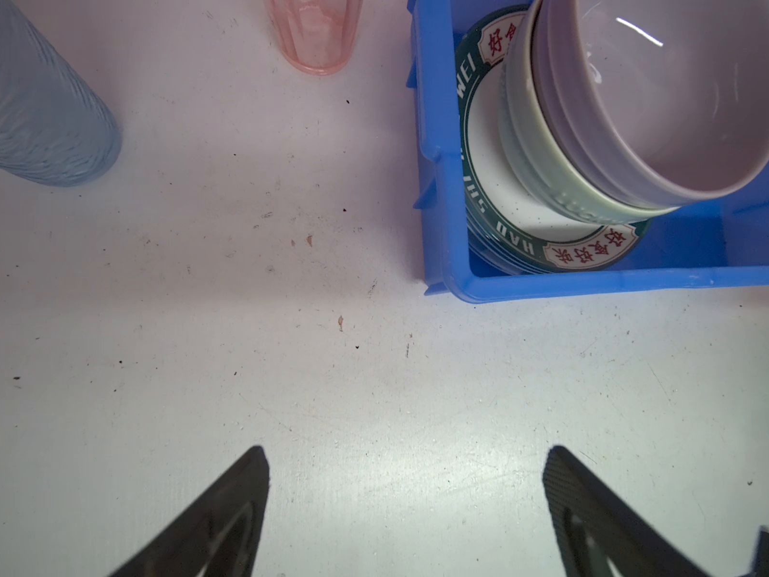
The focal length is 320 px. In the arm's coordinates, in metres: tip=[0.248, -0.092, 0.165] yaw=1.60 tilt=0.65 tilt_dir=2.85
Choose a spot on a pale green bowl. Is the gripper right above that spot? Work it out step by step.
Pale green bowl: pixel (538, 156)
Going straight down, the gripper lands at: (354, 386)
Offset right in the image ≈ 0.096 m
Offset up in the image ≈ 0.134 m
Image right, in the arm's axes = (cos(yaw), sin(yaw)) = (cos(1.60), sin(1.60)) = (-0.029, 1.000)
Image up, in the arm's axes = (-sin(yaw), cos(yaw)) = (-1.000, -0.029)
Move = offset right · image right + offset up · image up = 0.096 · (-0.029, 1.000) + 0.134 · (-1.000, -0.029) = (-0.137, 0.092) m
New position = tip + move = (0.248, -0.092) + (-0.137, 0.092) = (0.111, 0.000) m
Length of the move = √((-0.137)² + 0.092²) = 0.165 m
Lined up (within 0.02 m)? 0.165 ≥ 0.02, so no
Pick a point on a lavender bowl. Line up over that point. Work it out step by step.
Lavender bowl: pixel (667, 100)
Going straight down, the gripper lands at: (354, 386)
Offset right in the image ≈ 0.201 m
Offset up in the image ≈ 0.185 m
Image right, in the arm's axes = (cos(yaw), sin(yaw)) = (cos(1.60), sin(1.60)) = (-0.029, 1.000)
Image up, in the arm's axes = (-sin(yaw), cos(yaw)) = (-1.000, -0.029)
Move = offset right · image right + offset up · image up = 0.201 · (-0.029, 1.000) + 0.185 · (-1.000, -0.029) = (-0.191, 0.196) m
New position = tip + move = (0.248, -0.092) + (-0.191, 0.196) = (0.057, 0.104) m
Length of the move = √((-0.191)² + 0.196²) = 0.274 m
Already lined up (within 0.02 m)? 0.274 ≥ 0.02, so no
